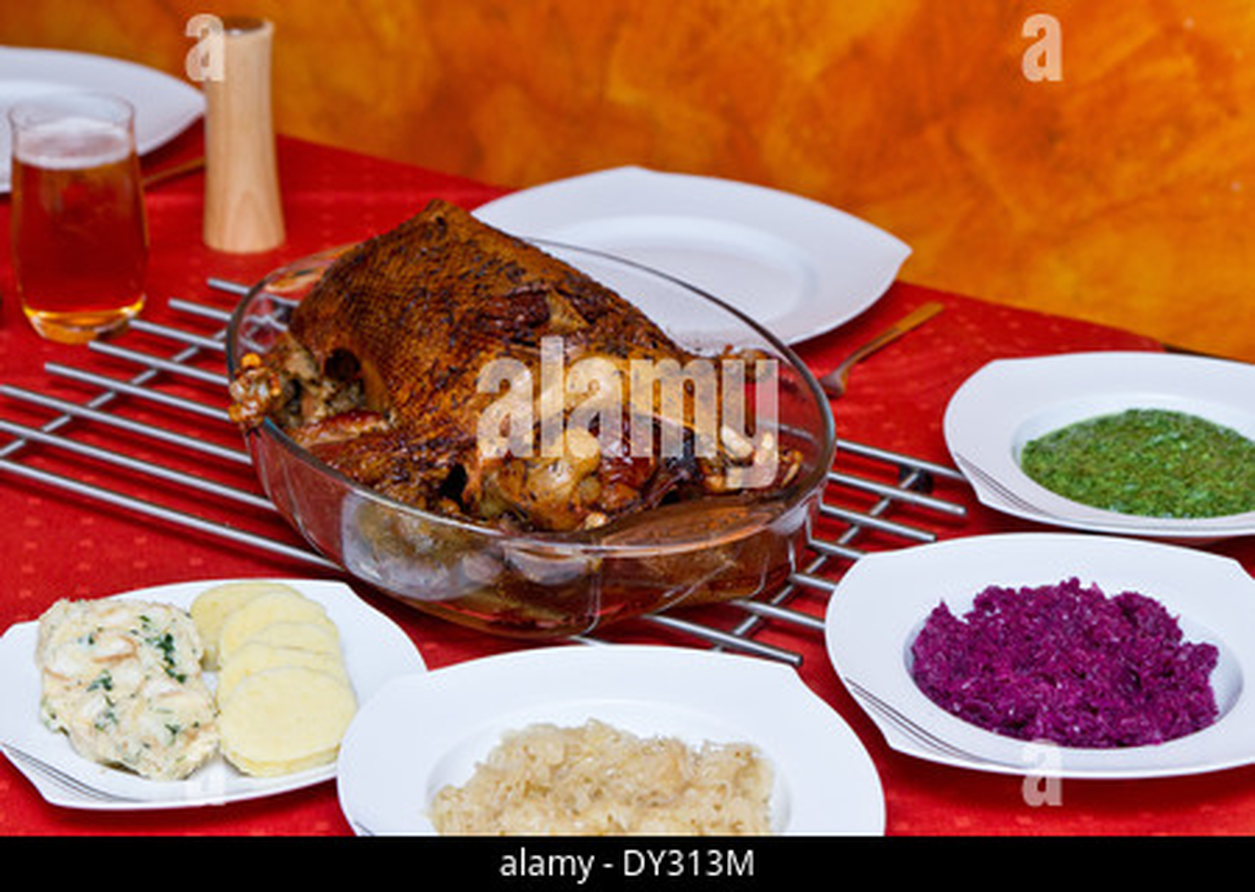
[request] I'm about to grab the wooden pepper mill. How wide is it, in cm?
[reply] 5cm
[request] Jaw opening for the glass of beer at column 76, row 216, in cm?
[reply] 9cm
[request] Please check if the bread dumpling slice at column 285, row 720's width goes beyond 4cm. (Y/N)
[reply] Y
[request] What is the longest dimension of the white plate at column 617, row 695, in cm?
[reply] 26cm
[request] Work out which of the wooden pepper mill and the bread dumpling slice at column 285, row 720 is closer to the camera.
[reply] The bread dumpling slice
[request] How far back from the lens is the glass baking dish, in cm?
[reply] 139cm
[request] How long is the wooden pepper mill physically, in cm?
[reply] 17cm
